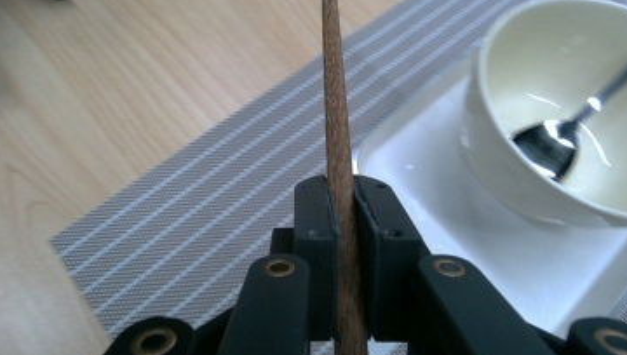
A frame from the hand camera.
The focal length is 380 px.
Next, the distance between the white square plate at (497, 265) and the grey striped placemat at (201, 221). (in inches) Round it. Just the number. 7
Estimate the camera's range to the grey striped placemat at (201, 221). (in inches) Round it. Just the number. 8
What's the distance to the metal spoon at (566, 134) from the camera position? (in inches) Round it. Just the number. 8
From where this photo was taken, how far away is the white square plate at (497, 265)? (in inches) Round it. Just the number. 8
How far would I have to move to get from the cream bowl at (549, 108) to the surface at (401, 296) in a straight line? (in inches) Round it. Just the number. 9
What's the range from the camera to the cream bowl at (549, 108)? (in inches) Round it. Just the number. 9
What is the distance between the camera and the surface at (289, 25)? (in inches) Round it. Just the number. 11
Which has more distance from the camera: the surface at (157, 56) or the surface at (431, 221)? surface at (157, 56)
